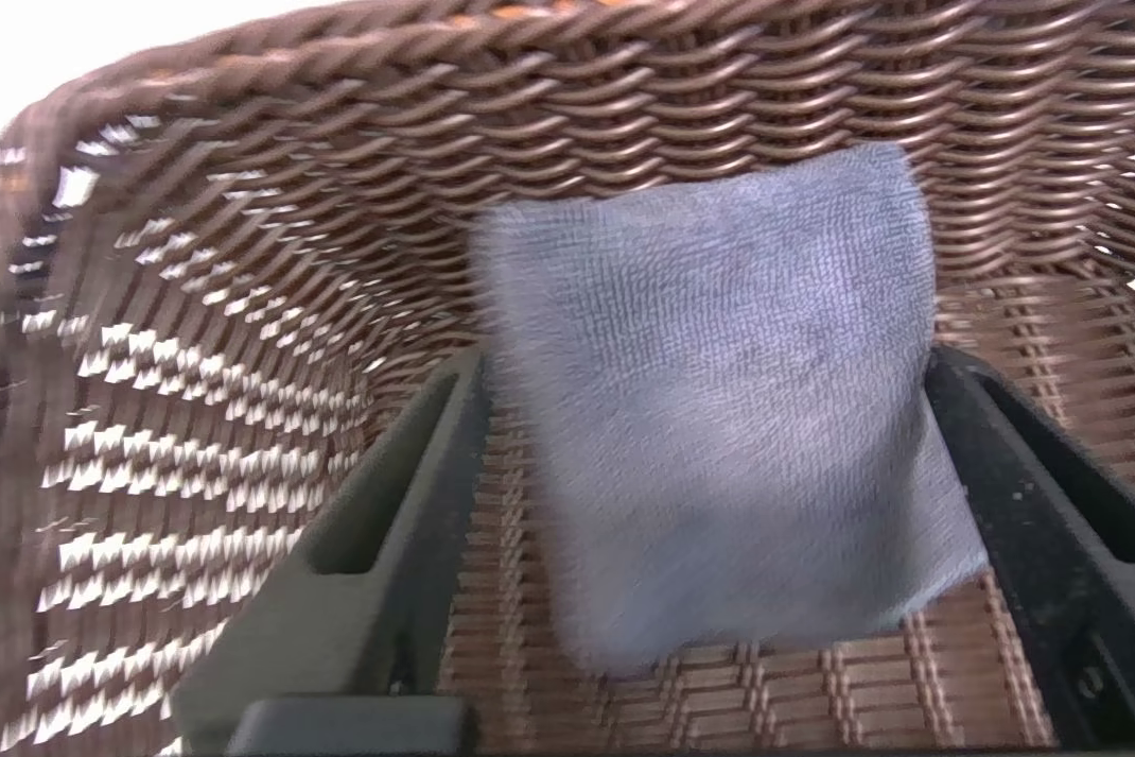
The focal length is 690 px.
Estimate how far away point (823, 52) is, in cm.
13.7
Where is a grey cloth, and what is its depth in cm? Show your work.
Position in the image: (713, 306)
Edge pixels: (692, 185), (770, 641)
Span in the image = √((770 - 692)² + (641 - 185)²) = 463 px
Real span ≈ 9.4 cm
Distance from the camera = focal length · real span / span in the image = 690 · 9.4 / 463 = 14.0 cm
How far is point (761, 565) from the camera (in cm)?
14.0
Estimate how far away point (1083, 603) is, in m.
0.084
